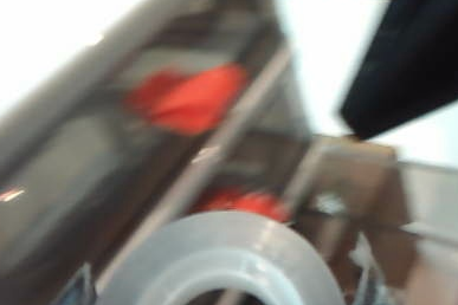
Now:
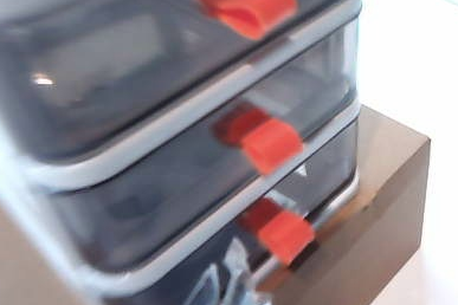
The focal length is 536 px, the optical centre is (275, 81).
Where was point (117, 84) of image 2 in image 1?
[72, 222]
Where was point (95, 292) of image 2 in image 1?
out of view
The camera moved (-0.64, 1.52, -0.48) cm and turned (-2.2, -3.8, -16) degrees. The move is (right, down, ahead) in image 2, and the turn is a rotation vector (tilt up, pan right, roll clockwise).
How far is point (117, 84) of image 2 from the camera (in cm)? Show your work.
Match in image 1: (72, 222)
Lens distortion: small
With the camera's turn undone = (72, 222) rotated by (2.2, 3.8, 16) degrees = (86, 143)
Shift in y = 143 - 84 = 59 px
Pixels from centre = 143 - 81 = 62 px
Depth = (focal length · move down - pixels from centre · move ahead) / shift = (536 · 1.52 - 62 · (-0.48)) / 59 = (814.72 - (-29.76)) / 59 = 844.48 / 59 = 14.3 cm
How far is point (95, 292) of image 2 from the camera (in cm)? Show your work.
Match in image 1: out of view, so can't triangulate
Depth by eye ≈ 17.8 cm
